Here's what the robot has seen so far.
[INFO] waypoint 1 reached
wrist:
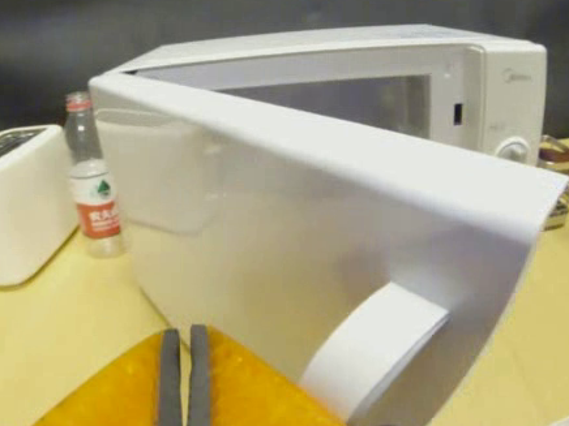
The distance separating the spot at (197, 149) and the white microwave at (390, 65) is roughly 24 cm.
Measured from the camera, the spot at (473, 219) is 11 cm away.
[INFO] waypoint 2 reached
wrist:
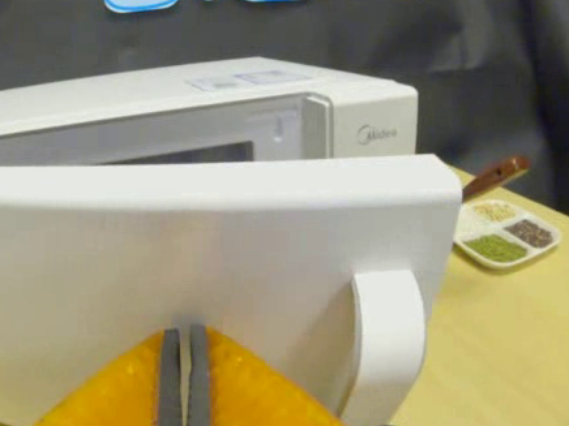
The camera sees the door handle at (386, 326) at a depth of 15 cm.
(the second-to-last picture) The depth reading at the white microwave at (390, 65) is 35 cm.
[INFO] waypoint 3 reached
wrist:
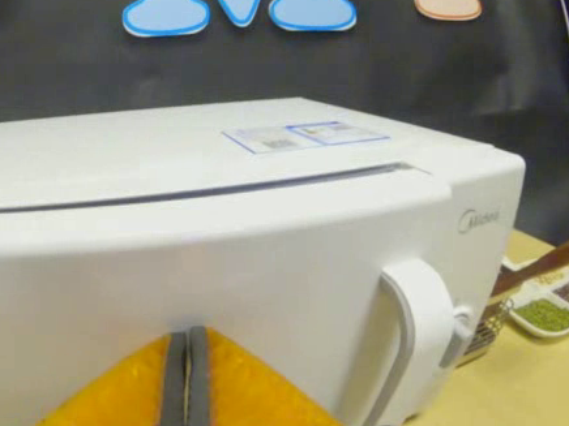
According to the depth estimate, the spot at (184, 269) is 14 cm from the camera.
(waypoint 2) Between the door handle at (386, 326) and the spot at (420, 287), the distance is 3 cm.
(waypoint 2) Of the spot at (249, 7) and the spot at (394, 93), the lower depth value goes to the spot at (394, 93).
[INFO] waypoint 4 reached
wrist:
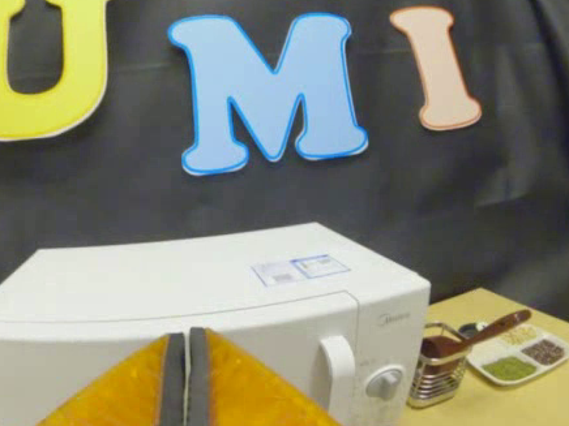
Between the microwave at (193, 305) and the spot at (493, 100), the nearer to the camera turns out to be the microwave at (193, 305).
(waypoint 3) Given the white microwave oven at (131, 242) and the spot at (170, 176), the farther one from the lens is the spot at (170, 176).
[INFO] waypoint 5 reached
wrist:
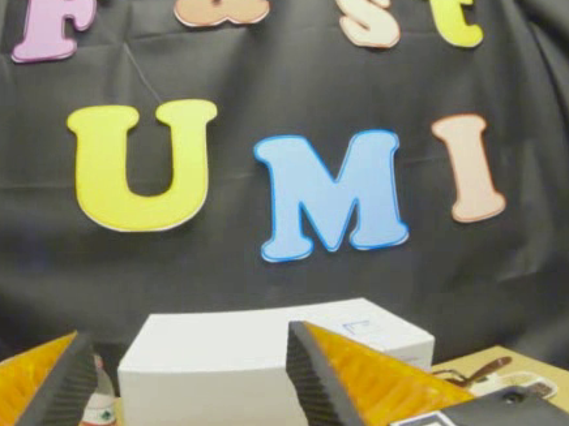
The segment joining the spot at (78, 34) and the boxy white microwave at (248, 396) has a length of 105 cm.
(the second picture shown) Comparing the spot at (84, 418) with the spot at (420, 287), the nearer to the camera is the spot at (84, 418).
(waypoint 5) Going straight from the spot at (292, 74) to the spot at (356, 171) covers 32 cm.
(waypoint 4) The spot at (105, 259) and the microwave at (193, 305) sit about 20 cm from each other.
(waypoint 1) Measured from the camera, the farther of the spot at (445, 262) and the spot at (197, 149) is the spot at (197, 149).
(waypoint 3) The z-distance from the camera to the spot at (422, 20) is 64 cm.
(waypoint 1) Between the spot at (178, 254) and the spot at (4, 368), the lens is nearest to the spot at (178, 254).
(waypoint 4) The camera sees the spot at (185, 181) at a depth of 71 cm.
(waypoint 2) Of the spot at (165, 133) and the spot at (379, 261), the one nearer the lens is the spot at (379, 261).
